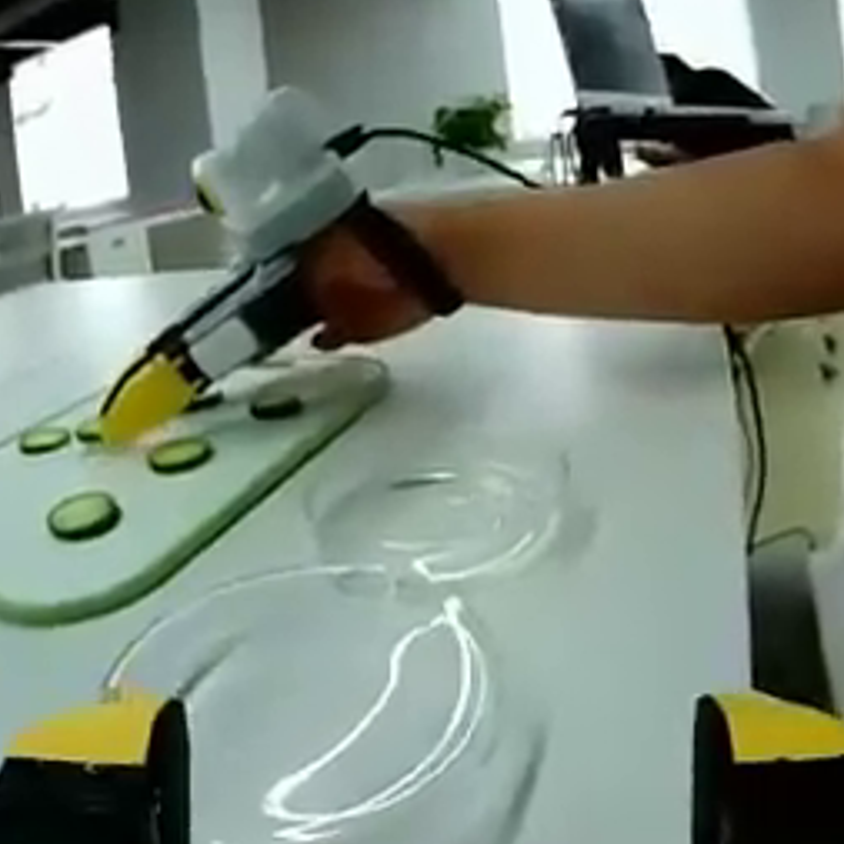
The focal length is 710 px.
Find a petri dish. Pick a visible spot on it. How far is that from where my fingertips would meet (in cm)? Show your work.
Where the fingertips would meet: pixel (424, 632), depth ≈ 12.4 cm
Petri dish: pixel (442, 515), depth ≈ 26.5 cm
Forward = object depth - fingertip depth = 26.5 - 12.4 = 14.1 cm
Right of the fingertips ≈ 0.4 cm
Down from the fingertips ≈ 0.9 cm
Straight-line distance = sqrt(forward^2 + right^2 + down^2) = sqrt(14.1^2 + 0.4^2 + 0.9^2) = 14.1 cm
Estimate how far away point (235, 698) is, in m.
0.17
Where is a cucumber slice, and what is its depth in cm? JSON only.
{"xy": [78, 515], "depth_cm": 26.4}
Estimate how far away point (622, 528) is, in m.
0.24
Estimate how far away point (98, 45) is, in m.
4.86
